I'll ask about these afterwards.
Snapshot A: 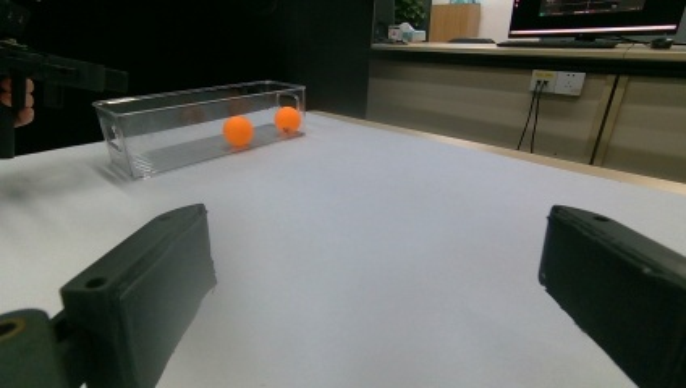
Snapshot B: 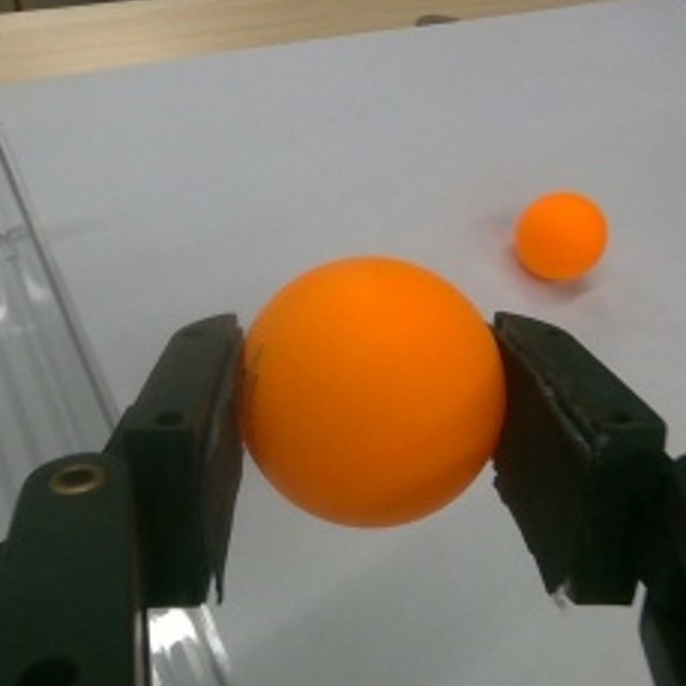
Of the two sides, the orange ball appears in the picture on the right.
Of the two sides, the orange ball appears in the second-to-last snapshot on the left.
